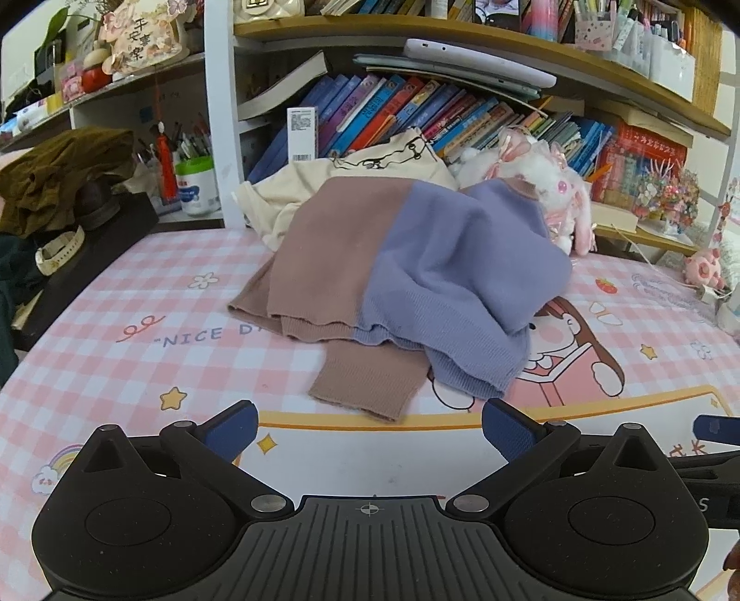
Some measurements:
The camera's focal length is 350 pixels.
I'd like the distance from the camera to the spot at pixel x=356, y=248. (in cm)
36 centimetres

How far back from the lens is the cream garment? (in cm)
45 centimetres

